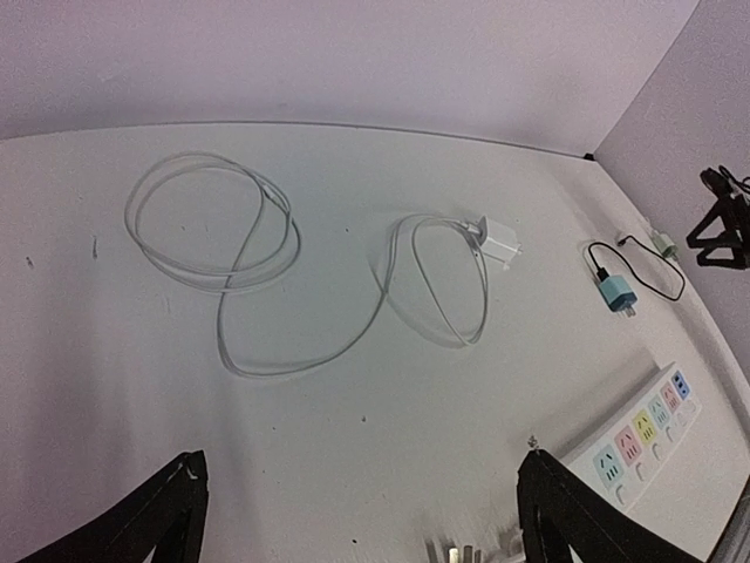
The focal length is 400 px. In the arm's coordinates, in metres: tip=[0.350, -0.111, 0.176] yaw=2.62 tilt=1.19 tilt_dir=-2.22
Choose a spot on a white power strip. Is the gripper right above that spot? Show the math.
White power strip: pixel (618, 462)
Going straight down, the gripper lands at: (278, 530)
Error right in the picture ≈ 0.287 m
Error up in the picture ≈ 0.043 m
Picture right, in the arm's axes = (cos(yaw), sin(yaw)) = (cos(2.62), sin(2.62)) = (-0.867, 0.498)
Picture up, in the arm's axes = (-sin(yaw), cos(yaw)) = (-0.498, -0.867)
Move = error right * picture right + error up * picture up = 0.287 * (-0.867, 0.498) + 0.043 * (-0.498, -0.867) = (-0.270, 0.106) m
Target = tip + move = (0.350, -0.111) + (-0.270, 0.106) = (0.080, -0.005) m
Distance to move = sqrt((-0.270)^2 + 0.106^2) = 0.290 m
Lined up (within 0.02 m)? 0.290 >= 0.02, so no
